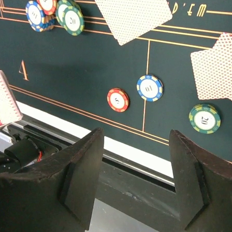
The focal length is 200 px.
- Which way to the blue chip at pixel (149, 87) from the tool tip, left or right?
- Right, I think.
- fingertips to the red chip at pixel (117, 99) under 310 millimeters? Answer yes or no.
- yes
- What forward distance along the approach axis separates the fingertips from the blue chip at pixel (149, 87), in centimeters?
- Roughly 12.9 centimeters.
